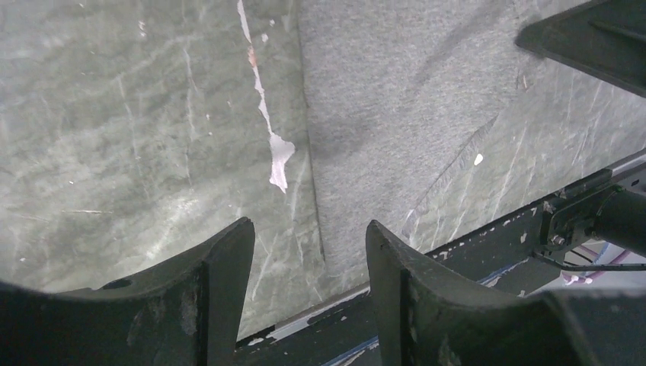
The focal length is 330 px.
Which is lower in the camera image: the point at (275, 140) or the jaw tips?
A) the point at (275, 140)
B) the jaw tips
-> B) the jaw tips
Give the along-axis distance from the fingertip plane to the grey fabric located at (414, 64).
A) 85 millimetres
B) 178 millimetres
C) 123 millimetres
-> C) 123 millimetres
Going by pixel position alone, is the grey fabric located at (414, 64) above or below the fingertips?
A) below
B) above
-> B) above
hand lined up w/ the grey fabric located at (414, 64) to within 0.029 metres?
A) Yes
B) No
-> B) No
